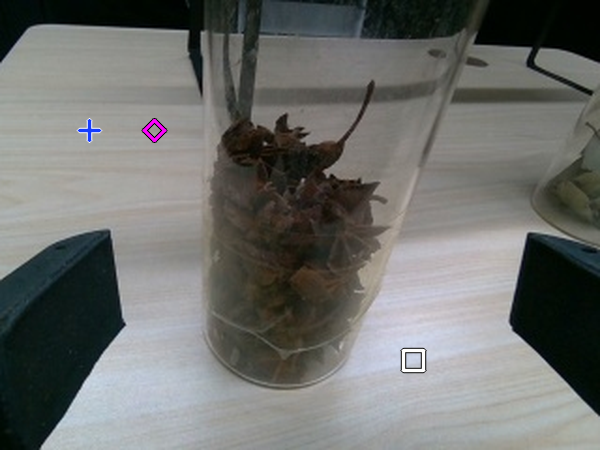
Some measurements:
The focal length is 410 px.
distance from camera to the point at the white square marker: 18 centimetres
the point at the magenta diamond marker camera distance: 30 centimetres
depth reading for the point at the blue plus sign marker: 28 centimetres
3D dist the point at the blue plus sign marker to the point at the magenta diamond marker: 5 centimetres
